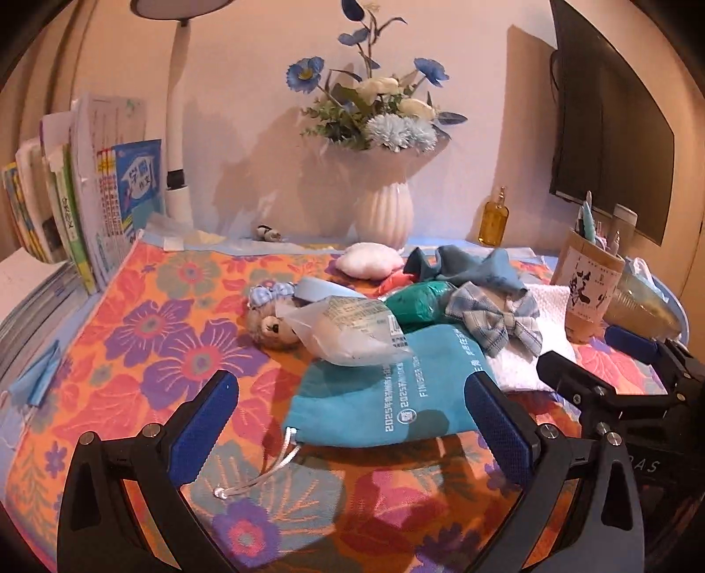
distance camera to the floral cloth near 146,318 - 239 mm
the surface at 516,94 distance from viewpoint - 378 mm
more distant of the surface at 180,430 / the surface at 278,87 - the surface at 278,87
the floral cloth near 146,318 distance from the surface at 366,147 - 356 mm
